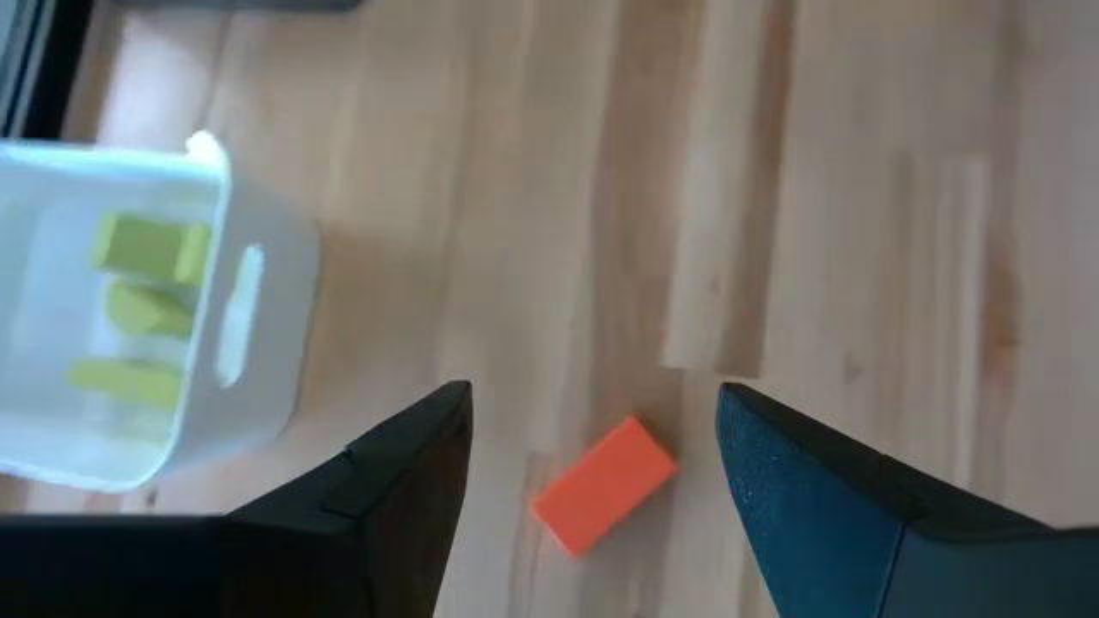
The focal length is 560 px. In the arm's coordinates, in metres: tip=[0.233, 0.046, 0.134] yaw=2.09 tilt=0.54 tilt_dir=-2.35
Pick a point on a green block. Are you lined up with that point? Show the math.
Green block: at (146, 311)
Where the gripper would land: (630, 408)
Offset right in the picture ≈ -0.229 m
Offset up in the picture ≈ 0.047 m
Picture right, in the arm's axes = (cos(yaw), sin(yaw)) = (cos(2.09), sin(2.09)) = (-0.496, 0.868)
Picture up, in the arm's axes = (-sin(yaw), cos(yaw)) = (-0.868, -0.496)
Move = offset right * picture right + offset up * picture up = -0.229 * (-0.496, 0.868) + 0.047 * (-0.868, -0.496) = (0.073, -0.222) m
Goal = tip + move = (0.233, 0.046) + (0.073, -0.222) = (0.306, -0.176) m
Distance to move = sqrt(0.073^2 + (-0.222)^2) = 0.234 m
Lined up (within 0.02 m)? 0.234 >= 0.02, so no
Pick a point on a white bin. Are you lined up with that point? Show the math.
White bin: at (86, 440)
Where the gripper would land: (630, 408)
Offset right in the picture ≈ -0.257 m
Offset up in the picture ≈ -0.014 m
Picture right, in the arm's axes = (cos(yaw), sin(yaw)) = (cos(2.09), sin(2.09)) = (-0.496, 0.868)
Picture up, in the arm's axes = (-sin(yaw), cos(yaw)) = (-0.868, -0.496)
Move = offset right * picture right + offset up * picture up = -0.257 * (-0.496, 0.868) + (-0.014) * (-0.868, -0.496) = (0.140, -0.216) m
Goal = tip + move = (0.233, 0.046) + (0.140, -0.216) = (0.373, -0.170) m
Distance to move = sqrt(0.140^2 + (-0.216)^2) = 0.257 m
Lined up (within 0.02 m)? 0.257 >= 0.02, so no
